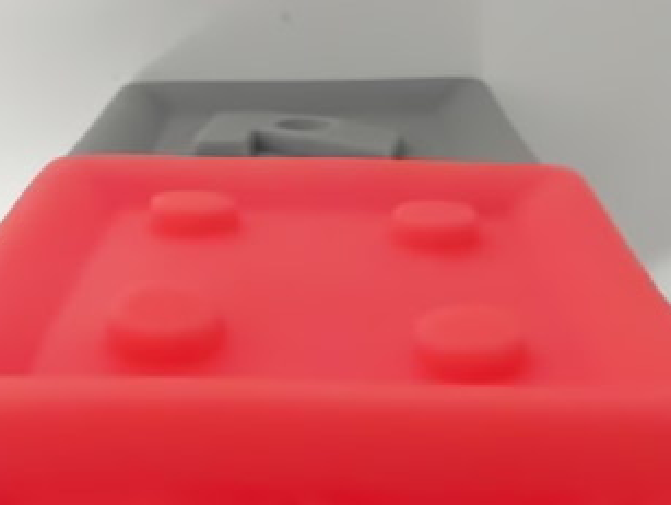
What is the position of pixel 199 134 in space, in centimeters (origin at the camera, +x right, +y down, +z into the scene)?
(-1.8, -1.6, 14.5)

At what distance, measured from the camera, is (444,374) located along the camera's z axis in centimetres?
7.0

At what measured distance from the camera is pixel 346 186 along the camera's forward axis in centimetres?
9.9

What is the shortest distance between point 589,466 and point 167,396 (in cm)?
2.6

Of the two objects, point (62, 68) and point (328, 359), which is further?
point (62, 68)

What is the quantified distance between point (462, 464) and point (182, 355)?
1.9 cm

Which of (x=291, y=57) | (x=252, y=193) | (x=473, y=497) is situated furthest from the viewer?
(x=291, y=57)

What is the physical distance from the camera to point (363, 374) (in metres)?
0.070

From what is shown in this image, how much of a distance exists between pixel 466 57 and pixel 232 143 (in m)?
0.046

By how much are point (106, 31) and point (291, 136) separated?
0.140 feet

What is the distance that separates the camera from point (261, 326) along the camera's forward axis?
2.98 inches

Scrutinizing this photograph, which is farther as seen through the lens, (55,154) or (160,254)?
(55,154)

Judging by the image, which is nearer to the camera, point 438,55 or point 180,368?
point 180,368

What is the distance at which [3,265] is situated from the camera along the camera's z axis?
81mm

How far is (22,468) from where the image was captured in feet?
0.218

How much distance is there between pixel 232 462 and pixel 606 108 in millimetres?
117

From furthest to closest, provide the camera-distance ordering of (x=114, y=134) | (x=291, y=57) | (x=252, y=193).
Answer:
1. (x=291, y=57)
2. (x=114, y=134)
3. (x=252, y=193)

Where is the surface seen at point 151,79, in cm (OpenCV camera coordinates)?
(-2.8, -2.6, 16.7)

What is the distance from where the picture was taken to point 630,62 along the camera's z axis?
165 mm

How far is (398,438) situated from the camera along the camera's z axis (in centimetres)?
6.7

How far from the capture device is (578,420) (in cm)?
6.8

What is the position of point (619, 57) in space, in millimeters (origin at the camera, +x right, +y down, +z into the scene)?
(43, -29, 165)
